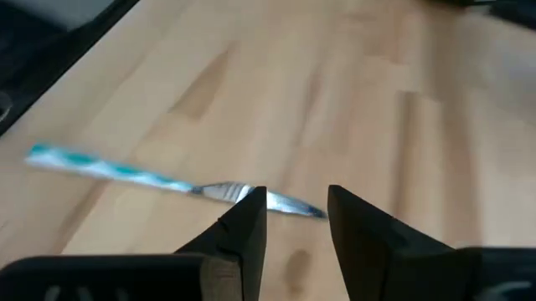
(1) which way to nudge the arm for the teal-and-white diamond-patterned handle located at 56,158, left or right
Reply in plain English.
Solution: To bring the tool in line with the teal-and-white diamond-patterned handle located at 56,158, nudge it left.
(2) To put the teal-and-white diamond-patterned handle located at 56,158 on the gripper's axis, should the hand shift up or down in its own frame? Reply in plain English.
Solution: For pointing at the teal-and-white diamond-patterned handle located at 56,158, the required vertical shift in the tool frame is down.
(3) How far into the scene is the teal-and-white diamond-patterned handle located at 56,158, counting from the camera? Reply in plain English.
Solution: Measured from the camera, the teal-and-white diamond-patterned handle located at 56,158 is 208 mm away.
